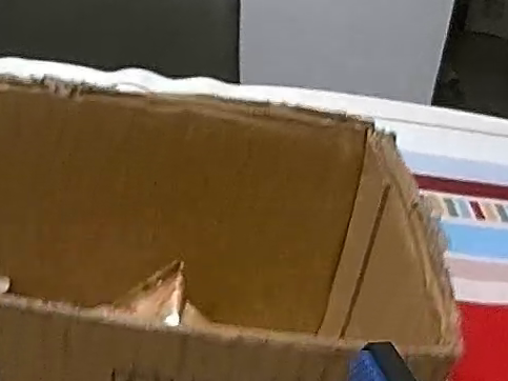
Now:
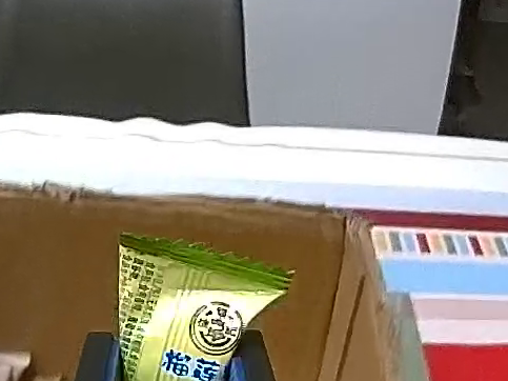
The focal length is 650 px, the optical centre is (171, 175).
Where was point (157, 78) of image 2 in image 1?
[150, 38]
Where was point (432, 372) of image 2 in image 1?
hidden
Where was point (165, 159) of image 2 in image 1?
hidden
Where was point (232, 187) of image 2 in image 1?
hidden
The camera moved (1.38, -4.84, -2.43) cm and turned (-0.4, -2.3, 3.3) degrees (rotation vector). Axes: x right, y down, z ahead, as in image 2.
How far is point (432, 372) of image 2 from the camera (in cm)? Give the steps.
In image 1: hidden, so can't triangulate
Depth by eye ≈ 39.7 cm
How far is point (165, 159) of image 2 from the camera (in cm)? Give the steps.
In image 1: hidden, so can't triangulate
Depth by eye ≈ 63.0 cm
